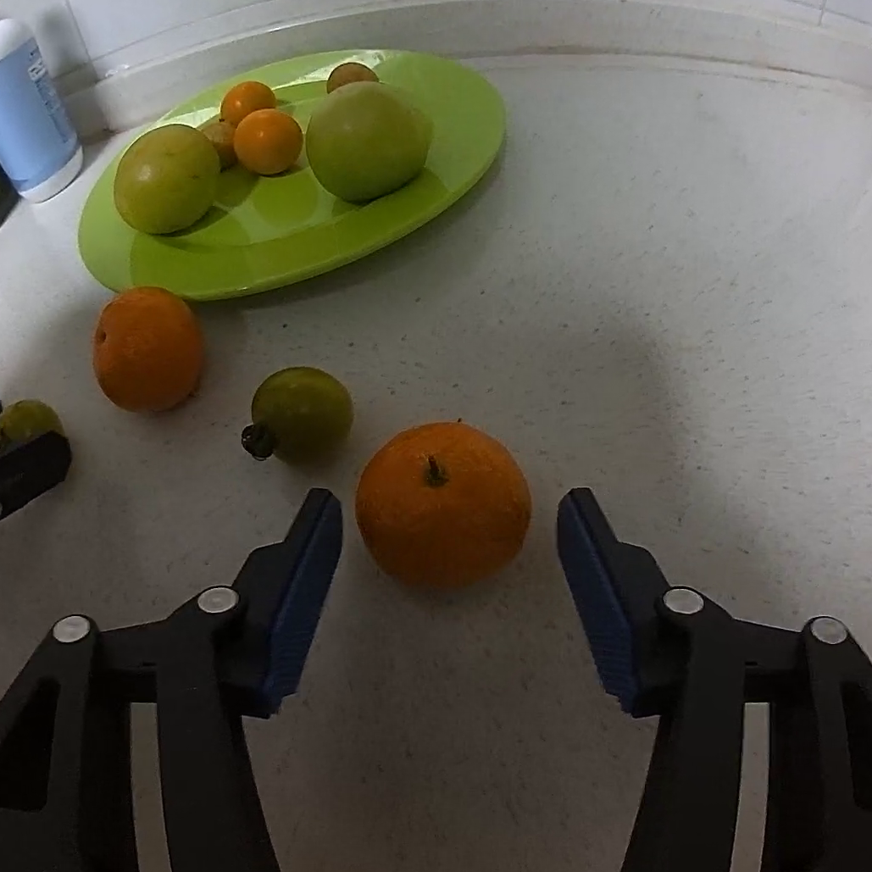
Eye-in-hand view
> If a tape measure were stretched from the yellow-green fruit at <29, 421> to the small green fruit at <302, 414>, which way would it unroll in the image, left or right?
right
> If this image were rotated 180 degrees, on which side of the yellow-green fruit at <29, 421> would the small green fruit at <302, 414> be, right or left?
left
